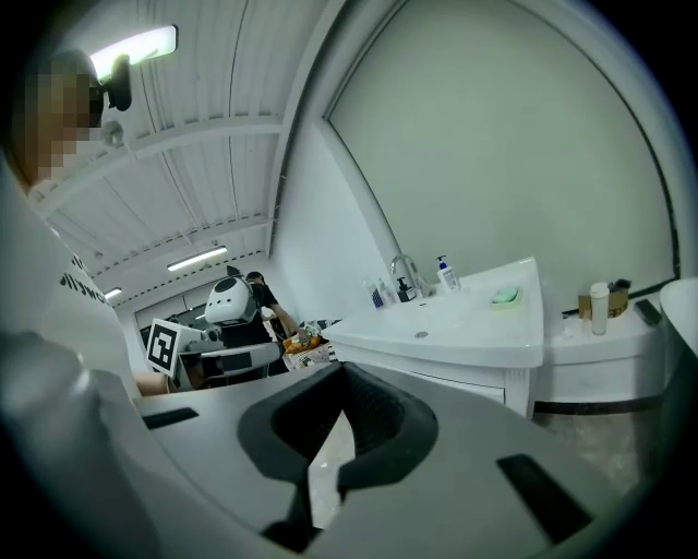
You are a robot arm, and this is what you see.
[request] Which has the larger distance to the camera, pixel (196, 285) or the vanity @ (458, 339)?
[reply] pixel (196, 285)
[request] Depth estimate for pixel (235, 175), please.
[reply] approximately 1.63 metres
